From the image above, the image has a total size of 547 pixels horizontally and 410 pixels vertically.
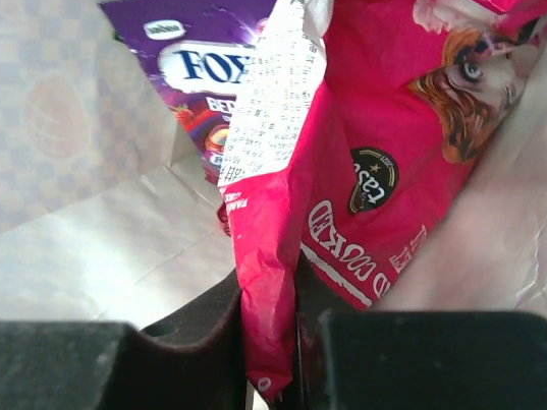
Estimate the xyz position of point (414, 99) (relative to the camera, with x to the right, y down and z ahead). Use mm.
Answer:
(62, -46, 172)

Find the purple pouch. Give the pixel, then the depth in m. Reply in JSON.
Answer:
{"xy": [188, 64], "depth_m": 0.240}

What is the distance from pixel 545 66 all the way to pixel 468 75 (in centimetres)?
7.3

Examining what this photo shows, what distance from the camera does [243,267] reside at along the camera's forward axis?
103 millimetres

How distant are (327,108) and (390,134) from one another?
59mm

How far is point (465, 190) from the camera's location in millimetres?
236

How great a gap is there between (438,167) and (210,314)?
149 mm

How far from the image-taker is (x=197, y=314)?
8.4 cm

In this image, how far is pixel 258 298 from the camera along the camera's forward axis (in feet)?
0.314

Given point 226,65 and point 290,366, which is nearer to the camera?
point 290,366

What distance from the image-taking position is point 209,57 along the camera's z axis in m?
0.232

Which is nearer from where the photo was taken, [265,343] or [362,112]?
[265,343]

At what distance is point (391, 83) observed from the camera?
17.0 cm

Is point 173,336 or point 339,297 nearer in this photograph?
point 173,336

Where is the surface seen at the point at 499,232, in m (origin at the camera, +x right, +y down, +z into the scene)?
(0.138, 0.017, 0.235)

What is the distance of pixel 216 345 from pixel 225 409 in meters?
0.018

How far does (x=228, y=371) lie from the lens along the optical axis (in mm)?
77

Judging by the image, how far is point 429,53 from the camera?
166 millimetres
